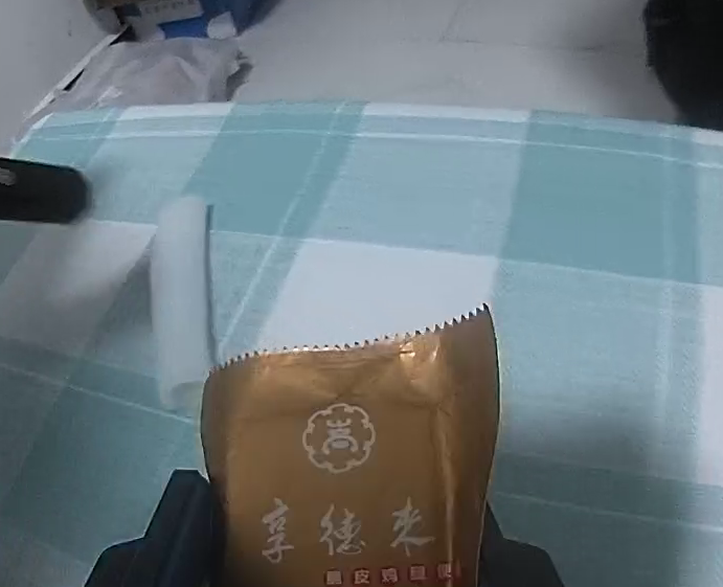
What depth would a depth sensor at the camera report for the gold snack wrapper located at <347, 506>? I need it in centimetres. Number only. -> 10.1
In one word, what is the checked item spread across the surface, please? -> Tablecloth
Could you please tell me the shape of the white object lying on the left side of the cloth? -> It is long and roughly cylindrical, like a tube.
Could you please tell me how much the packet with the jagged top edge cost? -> I'm sorry, but I can't tell its price from the photo.
